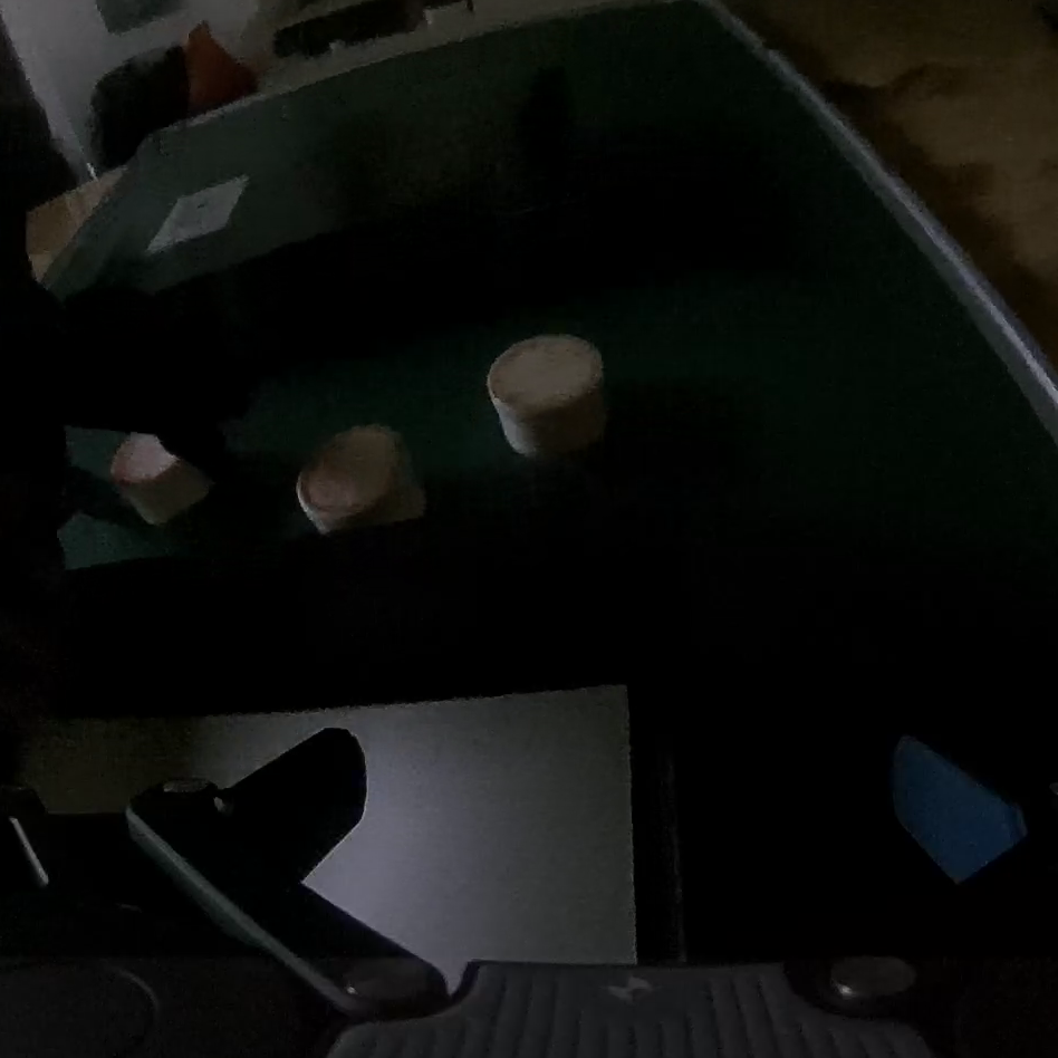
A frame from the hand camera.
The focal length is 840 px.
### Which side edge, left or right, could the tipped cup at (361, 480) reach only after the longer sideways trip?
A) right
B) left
A

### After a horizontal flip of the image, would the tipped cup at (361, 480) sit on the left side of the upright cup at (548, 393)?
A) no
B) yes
A

